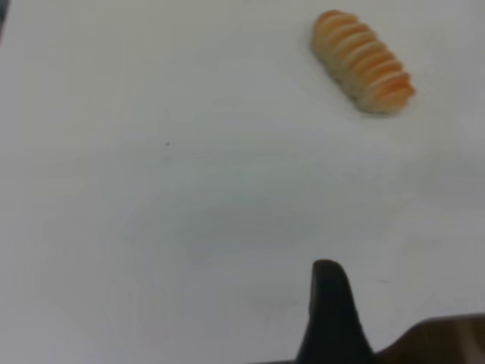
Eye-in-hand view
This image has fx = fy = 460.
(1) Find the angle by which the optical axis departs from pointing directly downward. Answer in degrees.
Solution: 27
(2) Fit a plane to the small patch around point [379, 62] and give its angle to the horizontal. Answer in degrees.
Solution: 3
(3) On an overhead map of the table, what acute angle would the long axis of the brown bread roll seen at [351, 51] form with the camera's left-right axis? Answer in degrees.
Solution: 63
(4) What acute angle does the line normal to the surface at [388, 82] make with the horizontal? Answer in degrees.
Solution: 71
